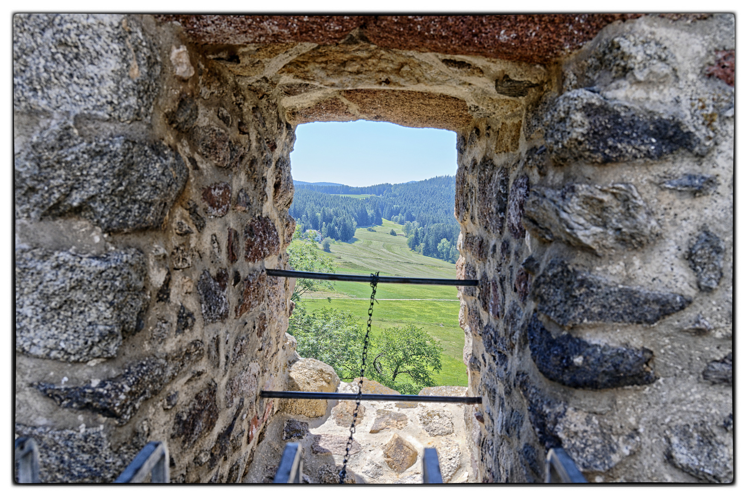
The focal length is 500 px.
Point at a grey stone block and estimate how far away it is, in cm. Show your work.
Location: (97, 179)
Opposite edges: (15, 173), (182, 186)
Size in the image = √((182 - 15)² + (186 - 173)²) = 168 px
Actual size ≈ 32.8 cm
Depth = focal length × actual size / size in the image = 500 × 32.8 / 168 = 97.6 cm
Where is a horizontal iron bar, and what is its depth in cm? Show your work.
Location: (364, 397)
Opposite edges: (259, 394), (481, 400)
Size in the image = √((481 - 259)² + (400 - 394)²) = 222 px
Actual size ≈ 77.4 cm
Depth = focal length × actual size / size in the image = 500 × 77.4 / 222 = 174.3 cm
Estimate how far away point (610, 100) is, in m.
1.006
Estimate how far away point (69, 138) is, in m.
0.953
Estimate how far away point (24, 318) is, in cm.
95.8
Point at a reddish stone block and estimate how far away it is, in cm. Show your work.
Location: (260, 240)
Opposite edges: (256, 262), (265, 216)
Size in the image = √((265 - 256)² + (262 - 216)²) = 47 px
Actual size ≈ 15.3 cm
Depth = focal length × actual size / size in the image = 500 × 15.3 / 47 = 162.8 cm
